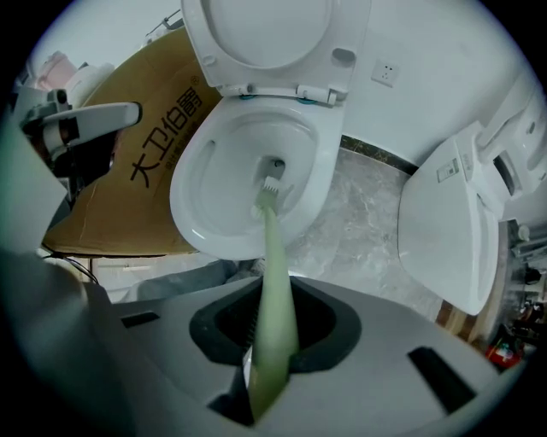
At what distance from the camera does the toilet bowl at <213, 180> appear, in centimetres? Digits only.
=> 35.3
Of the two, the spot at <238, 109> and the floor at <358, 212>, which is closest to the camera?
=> spot at <238, 109>
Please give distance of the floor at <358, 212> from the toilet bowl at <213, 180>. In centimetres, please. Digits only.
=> 64.2
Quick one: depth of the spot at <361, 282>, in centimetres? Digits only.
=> 50.7
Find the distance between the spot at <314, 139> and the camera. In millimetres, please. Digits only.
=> 278
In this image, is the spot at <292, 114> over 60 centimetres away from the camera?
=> No.
